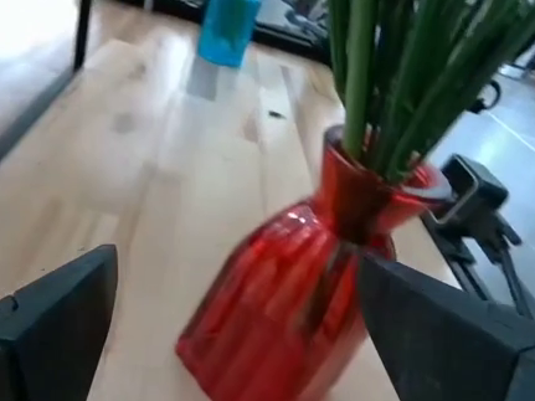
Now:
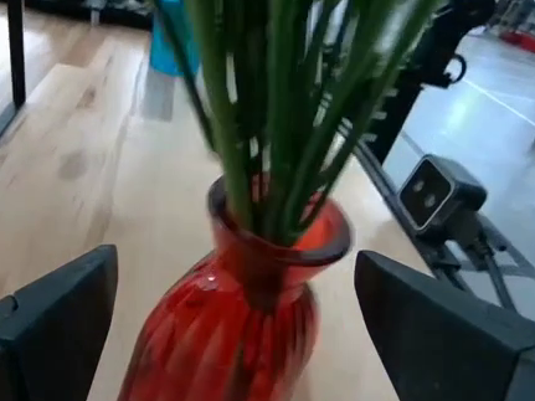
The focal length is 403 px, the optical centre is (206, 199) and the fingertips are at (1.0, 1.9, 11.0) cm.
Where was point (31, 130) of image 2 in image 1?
[88, 89]
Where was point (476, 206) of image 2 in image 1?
[495, 205]
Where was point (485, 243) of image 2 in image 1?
[502, 238]
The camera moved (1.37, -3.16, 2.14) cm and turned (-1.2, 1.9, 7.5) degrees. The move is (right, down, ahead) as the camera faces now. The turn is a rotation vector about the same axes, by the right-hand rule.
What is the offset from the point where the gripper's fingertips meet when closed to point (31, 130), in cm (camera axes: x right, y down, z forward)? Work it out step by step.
Same point in image 1: (88, 89)
Lens distortion: small
Without the rotation = (88, 89) rotated by (1.2, -1.9, -7.5) degrees = (58, 96)
Shift in y = 96 - 130 = -34 px
Pixels from centre = 96 - 199 = -103 px
Depth = (focal length * move down - pixels from centre * move ahead) / shift = (403 * (-3.16) - (-103) * 2.14) / (-34) = (-1273.48 - (-220.42)) / (-34) = -1053.06 / (-34) = 31.0 cm
Right of the camera = (x - centre x) * depth / focal length = (31 - 206) * 31.0 / 403 = -13.5 cm
Down from the camera = (y - centre y) * depth / focal length = (130 - 199) * 31.0 / 403 = -5.3 cm
From the fingertips = (right, down, depth) - fingertips = (-13.5, -5.3, 31.0) - (1.0, 1.9, 11.0) = (-14.5, -7.2, 20.0) cm
Would closing now pinch that exact spot? no
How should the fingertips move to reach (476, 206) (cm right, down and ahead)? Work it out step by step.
Same point in image 1: (495, 205)
Lens distortion: small
Without the rotation = (495, 205) rotated by (1.2, -1.9, -7.5) degrees = (473, 160)
Shift in y = 160 - 206 = -46 px
Pixels from centre = 160 - 199 = -39 px
Depth = (focal length * move down - pixels from centre * move ahead) / shift = (403 * (-3.16) - (-39) * 2.14) / (-46) = (-1273.48 - (-83.46)) / (-46) = -1190.02 / (-46) = 25.9 cm
Right of the camera ~ 17.6 cm
Down from the camera ~ 0.5 cm
From the fingertips = (right, down, depth) - fingertips = (17.6, 0.5, 25.9) - (1.0, 1.9, 11.0) = (16.6, -1.4, 14.9) cm
Would closing now pinch that exact spot? no
